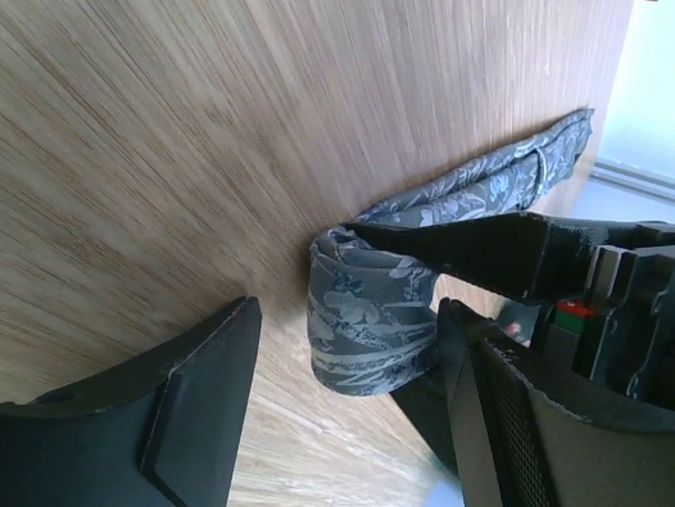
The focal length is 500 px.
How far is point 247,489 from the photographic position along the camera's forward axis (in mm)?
198

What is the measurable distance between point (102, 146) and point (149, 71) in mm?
17

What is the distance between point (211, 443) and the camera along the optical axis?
0.103 meters

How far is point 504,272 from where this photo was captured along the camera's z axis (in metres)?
0.128

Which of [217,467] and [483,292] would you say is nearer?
[217,467]

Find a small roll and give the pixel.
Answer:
[370,322]

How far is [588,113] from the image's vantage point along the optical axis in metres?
0.485

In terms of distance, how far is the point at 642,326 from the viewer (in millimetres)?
114

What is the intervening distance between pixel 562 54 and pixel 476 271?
28.5 cm

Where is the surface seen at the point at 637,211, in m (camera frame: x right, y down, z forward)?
(0.460, -0.065, 0.752)

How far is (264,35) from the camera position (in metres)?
0.116

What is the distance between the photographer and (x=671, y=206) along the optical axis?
73.9 centimetres

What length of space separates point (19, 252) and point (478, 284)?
0.346 ft

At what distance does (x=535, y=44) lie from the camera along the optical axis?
0.288 meters

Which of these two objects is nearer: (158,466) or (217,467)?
(158,466)

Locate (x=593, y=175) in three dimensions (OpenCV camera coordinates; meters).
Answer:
(0.410, -0.125, 0.786)

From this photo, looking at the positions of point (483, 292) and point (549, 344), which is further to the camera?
point (483, 292)

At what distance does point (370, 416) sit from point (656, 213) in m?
0.659
